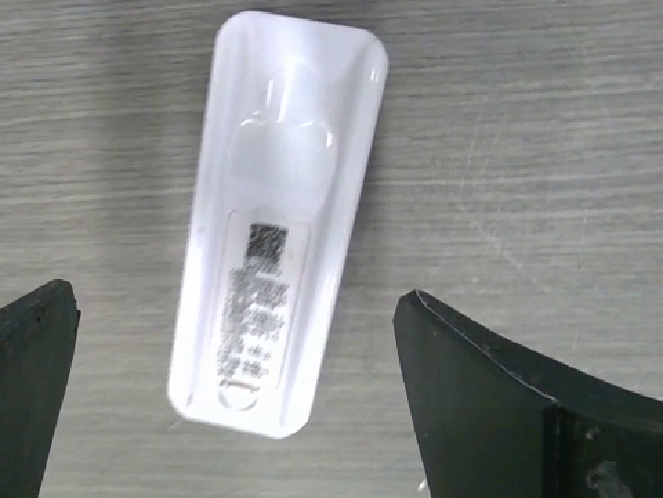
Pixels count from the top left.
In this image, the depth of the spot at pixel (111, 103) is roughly 18.3cm.
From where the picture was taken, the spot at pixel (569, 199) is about 19.5cm away.
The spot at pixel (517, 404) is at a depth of 8.9cm.
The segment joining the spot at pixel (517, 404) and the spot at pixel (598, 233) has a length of 12.7cm.
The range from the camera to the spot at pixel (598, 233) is 19.9cm.
